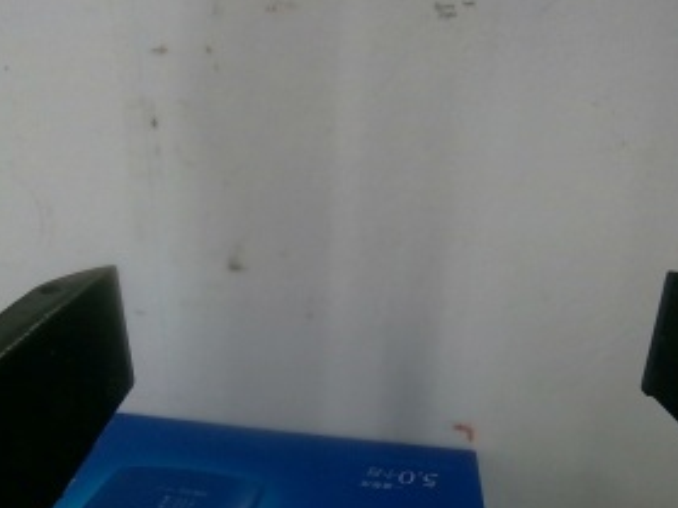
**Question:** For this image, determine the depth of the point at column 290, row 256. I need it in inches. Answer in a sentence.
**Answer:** The camera is separated from the point at column 290, row 256 by 9.8 inches.

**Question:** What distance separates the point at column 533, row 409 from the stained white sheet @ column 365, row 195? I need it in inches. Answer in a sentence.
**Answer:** The segment joining the point at column 533, row 409 and the stained white sheet @ column 365, row 195 has a length of 5.0 inches.

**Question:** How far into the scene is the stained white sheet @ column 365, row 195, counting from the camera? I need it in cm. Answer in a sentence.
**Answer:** Looking through the camera, the stained white sheet @ column 365, row 195 is about 23.7 centimeters away.

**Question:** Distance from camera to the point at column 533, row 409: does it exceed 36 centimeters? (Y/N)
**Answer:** N

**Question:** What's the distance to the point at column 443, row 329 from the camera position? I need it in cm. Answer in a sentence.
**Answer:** The point at column 443, row 329 lies at roughly 24.4 centimeters from the camera.

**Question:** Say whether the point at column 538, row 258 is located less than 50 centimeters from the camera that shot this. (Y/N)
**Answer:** Y

